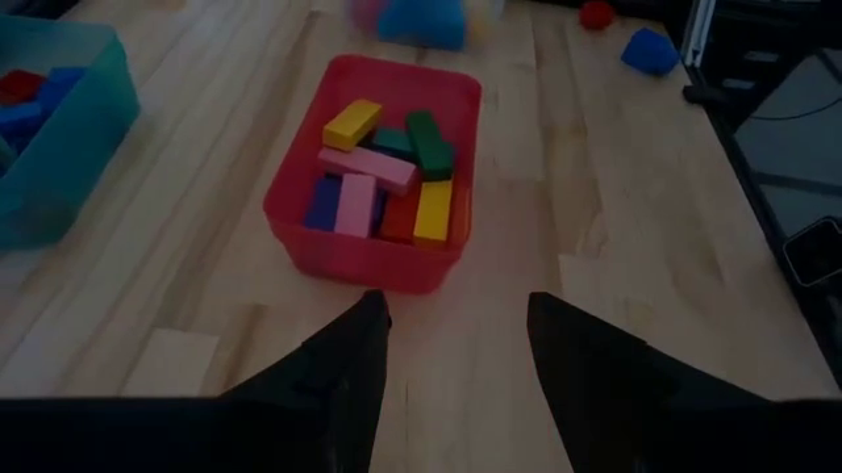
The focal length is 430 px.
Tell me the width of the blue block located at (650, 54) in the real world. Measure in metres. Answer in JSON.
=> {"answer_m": 0.059}
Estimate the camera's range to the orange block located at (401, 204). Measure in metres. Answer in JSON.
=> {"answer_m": 0.333}
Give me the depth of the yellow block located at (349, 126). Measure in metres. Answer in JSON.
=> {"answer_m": 0.338}
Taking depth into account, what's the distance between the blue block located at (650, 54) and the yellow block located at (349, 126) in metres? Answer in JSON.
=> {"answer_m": 0.392}
